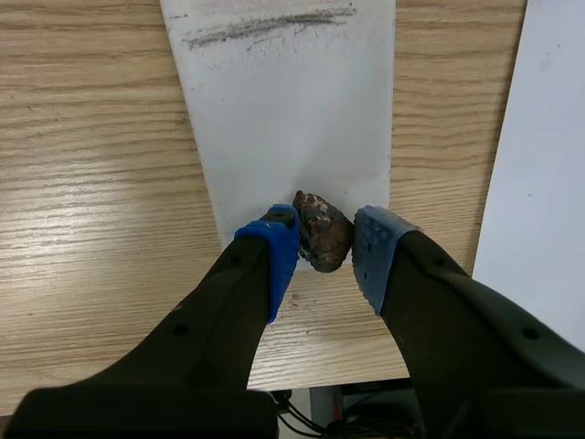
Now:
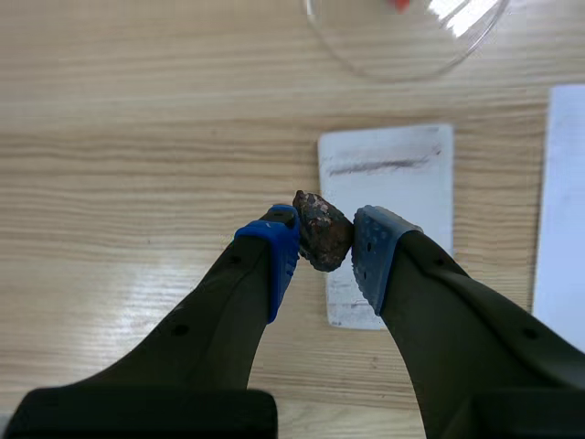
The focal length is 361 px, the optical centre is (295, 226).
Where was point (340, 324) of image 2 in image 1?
hidden
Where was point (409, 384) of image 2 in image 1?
[337, 316]
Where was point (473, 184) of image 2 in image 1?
[421, 50]
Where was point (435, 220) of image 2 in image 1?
[367, 115]
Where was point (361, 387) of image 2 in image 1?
[282, 327]
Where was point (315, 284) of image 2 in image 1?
[204, 220]
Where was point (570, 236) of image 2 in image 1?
[539, 121]
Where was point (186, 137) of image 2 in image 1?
out of view
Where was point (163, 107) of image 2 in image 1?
out of view
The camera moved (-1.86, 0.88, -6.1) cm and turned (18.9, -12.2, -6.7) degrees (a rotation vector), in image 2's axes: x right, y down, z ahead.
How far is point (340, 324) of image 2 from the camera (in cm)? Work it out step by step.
Same point in image 1: hidden, so can't triangulate
Estimated depth ≈ 18.4 cm
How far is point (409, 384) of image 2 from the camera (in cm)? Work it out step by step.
Same point in image 1: (337, 316)
Lens distortion: small
With the camera's turn undone = (337, 316) rotated by (-18.9, 12.2, 6.7) degrees = (411, 480)
Parallax in y = 480 − 384 = 96 px
Pixels from centre = 480 − 226 = 254 px
Depth = (focal length × move down − pixels from centre × move ahead) / parallax = (361 × 0.88 − 254 × (-6.1)) / 96 = (317.68 − (-1549.4)) / 96 = 1867.08 / 96 = 19.4 cm
